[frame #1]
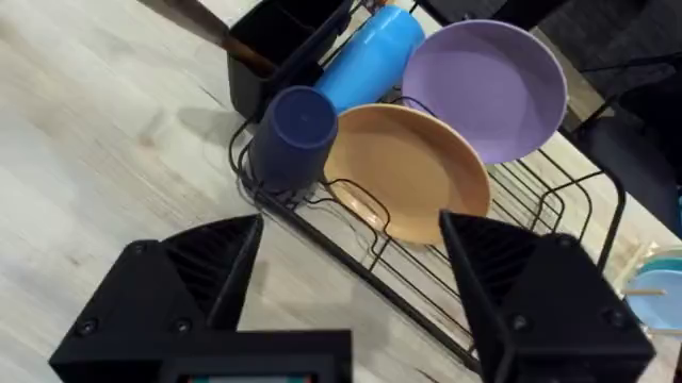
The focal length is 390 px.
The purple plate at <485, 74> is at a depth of 42.8 centimeters.
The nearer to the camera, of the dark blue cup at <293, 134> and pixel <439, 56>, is the dark blue cup at <293, 134>.
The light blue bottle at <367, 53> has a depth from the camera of 41.5 centimeters.
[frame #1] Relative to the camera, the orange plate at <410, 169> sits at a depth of 38.6 centimeters.
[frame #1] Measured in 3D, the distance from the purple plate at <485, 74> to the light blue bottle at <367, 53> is 13.2 centimeters.
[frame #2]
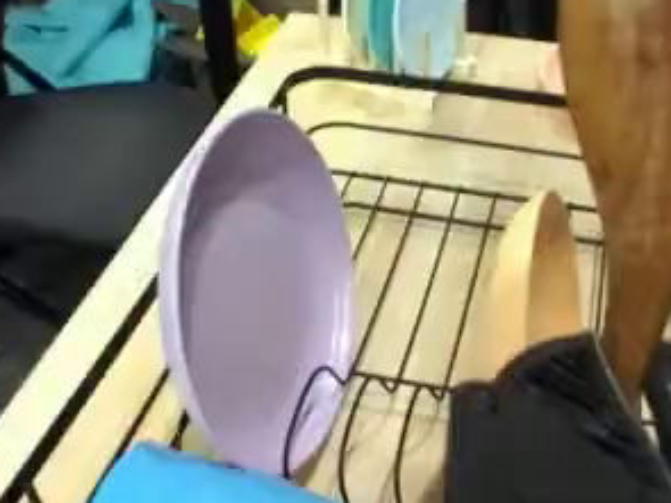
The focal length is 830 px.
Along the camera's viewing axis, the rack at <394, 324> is 52.9 centimeters out.
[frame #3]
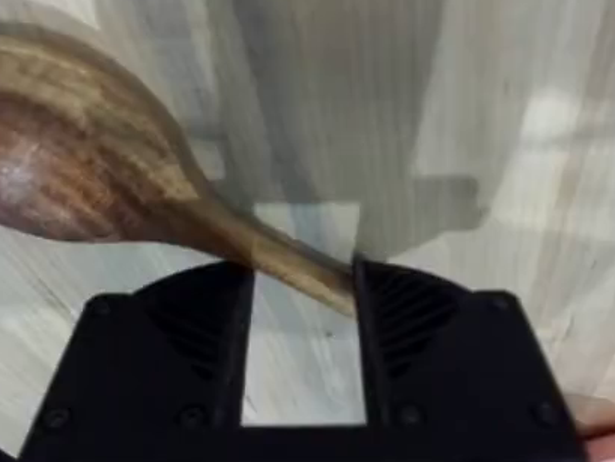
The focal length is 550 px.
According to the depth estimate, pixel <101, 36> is 13.7 centimeters from the camera.
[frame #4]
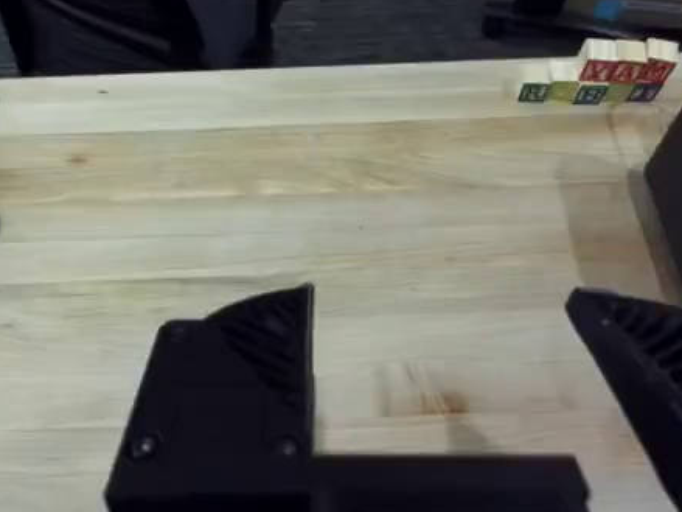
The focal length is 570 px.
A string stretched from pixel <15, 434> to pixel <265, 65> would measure 92.2 centimeters.
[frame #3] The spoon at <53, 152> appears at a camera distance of 15.1 centimeters.
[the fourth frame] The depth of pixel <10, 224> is 56.2 centimeters.
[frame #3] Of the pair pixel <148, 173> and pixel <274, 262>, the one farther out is pixel <274, 262>.
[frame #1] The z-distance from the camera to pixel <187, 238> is 15.6 centimeters.
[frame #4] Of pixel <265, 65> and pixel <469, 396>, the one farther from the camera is pixel <265, 65>.
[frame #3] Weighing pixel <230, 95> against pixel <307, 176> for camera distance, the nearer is pixel <230, 95>.
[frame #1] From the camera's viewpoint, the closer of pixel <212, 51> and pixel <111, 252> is pixel <111, 252>.
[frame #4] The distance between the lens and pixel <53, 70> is 122.2 centimeters.
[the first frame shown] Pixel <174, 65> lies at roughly 43.1 centimeters from the camera.
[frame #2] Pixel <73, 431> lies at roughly 48.1 centimeters from the camera.
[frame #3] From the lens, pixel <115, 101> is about 14.4 centimeters away.
